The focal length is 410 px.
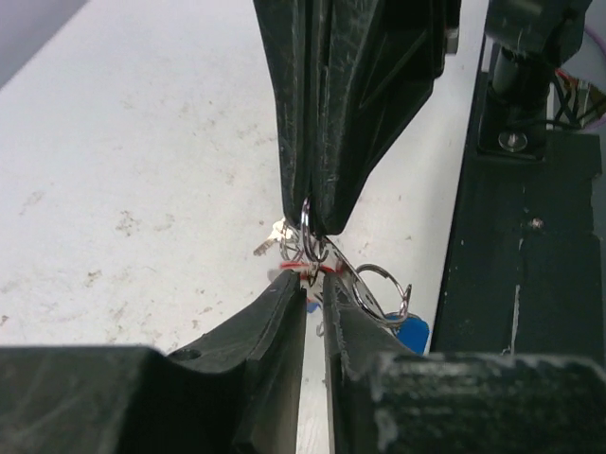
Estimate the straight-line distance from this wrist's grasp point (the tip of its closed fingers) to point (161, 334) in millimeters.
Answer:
294

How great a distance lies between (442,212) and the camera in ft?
1.368

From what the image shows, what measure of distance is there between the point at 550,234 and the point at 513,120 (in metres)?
0.148

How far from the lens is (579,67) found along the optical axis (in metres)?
0.496

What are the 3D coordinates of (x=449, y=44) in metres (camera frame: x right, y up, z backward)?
(0.057, 0.071, -0.157)

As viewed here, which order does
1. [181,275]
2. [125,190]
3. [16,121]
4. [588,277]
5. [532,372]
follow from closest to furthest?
[532,372] → [588,277] → [181,275] → [125,190] → [16,121]

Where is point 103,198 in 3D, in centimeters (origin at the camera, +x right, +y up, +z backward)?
(-23.7, 3.4, -50.0)

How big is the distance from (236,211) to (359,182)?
0.339 m

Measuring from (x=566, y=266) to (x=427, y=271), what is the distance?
5.00 inches

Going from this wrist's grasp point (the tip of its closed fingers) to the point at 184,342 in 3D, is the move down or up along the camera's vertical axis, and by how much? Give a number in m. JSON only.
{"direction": "down", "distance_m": 0.090}

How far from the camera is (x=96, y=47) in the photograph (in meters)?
0.681

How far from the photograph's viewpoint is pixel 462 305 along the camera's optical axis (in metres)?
0.361

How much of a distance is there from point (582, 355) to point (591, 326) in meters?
0.027

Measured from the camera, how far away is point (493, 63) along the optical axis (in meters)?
0.507

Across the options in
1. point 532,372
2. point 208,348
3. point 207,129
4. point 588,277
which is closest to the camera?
point 532,372

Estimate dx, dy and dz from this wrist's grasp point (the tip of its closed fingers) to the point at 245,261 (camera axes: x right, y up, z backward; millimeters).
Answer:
(-61, -17, -273)

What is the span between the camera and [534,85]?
43.2cm

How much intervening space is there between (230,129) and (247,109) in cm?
3.9

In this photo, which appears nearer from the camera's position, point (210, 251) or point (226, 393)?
point (226, 393)

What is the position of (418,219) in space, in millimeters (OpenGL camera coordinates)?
(120, 7, -416)

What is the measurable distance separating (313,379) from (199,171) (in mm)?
281

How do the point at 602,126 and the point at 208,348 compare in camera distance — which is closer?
the point at 208,348

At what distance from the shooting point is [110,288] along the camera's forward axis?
1.413 feet

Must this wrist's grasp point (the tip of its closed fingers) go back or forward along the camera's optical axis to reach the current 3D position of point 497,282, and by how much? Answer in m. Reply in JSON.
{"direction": "forward", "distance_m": 0.218}

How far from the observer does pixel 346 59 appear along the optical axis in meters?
0.116

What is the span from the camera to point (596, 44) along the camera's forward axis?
0.509 metres
